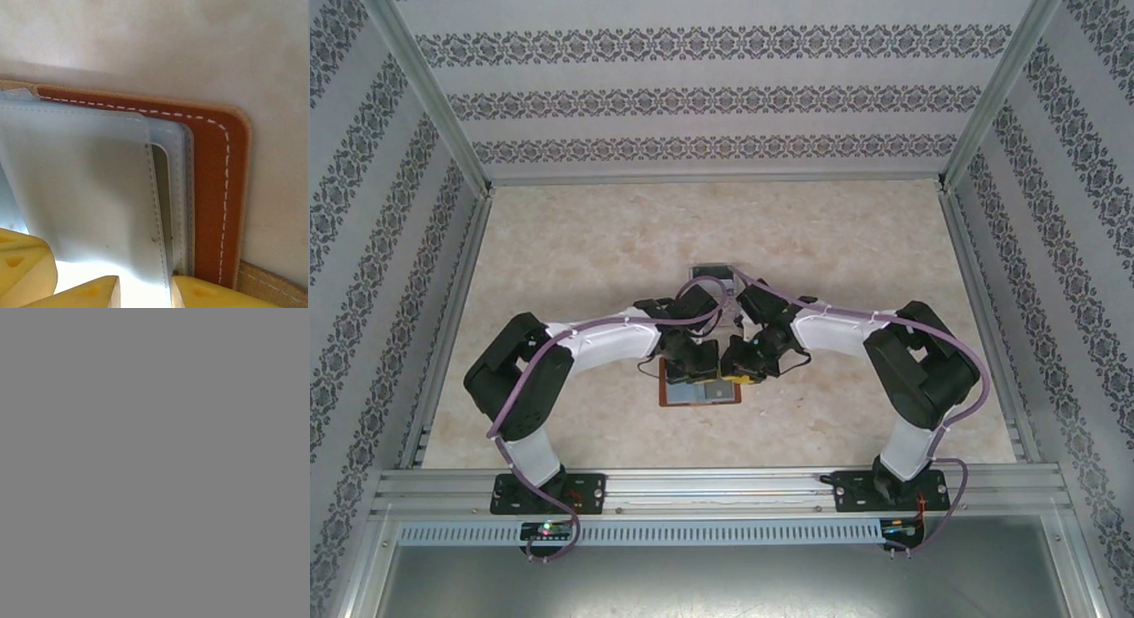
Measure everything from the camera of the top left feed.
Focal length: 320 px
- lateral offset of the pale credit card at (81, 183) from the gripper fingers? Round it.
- To line the gripper up with the pale credit card at (81, 183), it needs to move 2 cm left.
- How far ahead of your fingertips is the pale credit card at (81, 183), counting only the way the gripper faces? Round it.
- The forward distance from the fingertips along the gripper's axis to the pale credit card at (81, 183) is 1 cm.
